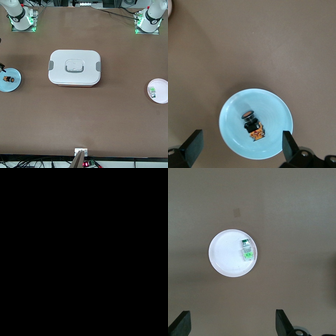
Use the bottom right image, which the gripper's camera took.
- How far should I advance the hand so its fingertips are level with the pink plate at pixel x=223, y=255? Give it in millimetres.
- About 406 millimetres.
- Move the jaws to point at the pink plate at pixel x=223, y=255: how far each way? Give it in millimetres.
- The move is 68 millimetres to the left and 41 millimetres up.
